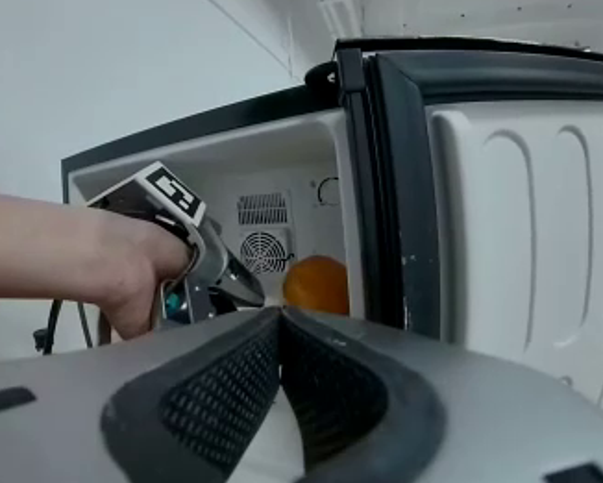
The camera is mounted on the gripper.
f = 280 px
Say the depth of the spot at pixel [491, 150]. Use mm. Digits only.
126
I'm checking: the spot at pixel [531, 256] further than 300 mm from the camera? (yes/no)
No.
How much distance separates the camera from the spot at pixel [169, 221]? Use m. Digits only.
0.203
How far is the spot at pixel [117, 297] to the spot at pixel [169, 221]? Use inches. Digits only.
2.8
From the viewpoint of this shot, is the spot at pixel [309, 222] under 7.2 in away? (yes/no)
No.
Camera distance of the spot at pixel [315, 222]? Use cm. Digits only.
39.9
